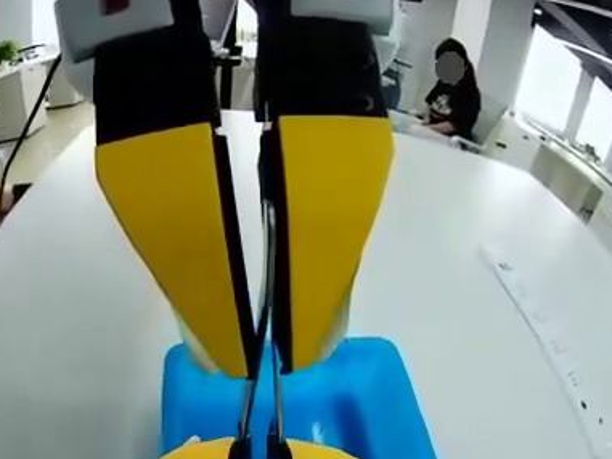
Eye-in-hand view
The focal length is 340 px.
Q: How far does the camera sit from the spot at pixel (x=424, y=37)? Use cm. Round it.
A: 341
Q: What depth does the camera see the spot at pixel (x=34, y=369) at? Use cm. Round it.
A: 15
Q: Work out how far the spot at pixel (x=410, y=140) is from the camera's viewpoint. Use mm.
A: 760
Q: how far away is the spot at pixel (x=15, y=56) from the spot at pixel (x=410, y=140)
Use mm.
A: 3995
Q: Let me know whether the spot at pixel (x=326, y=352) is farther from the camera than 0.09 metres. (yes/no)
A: No
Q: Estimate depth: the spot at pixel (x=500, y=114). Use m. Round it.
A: 1.94
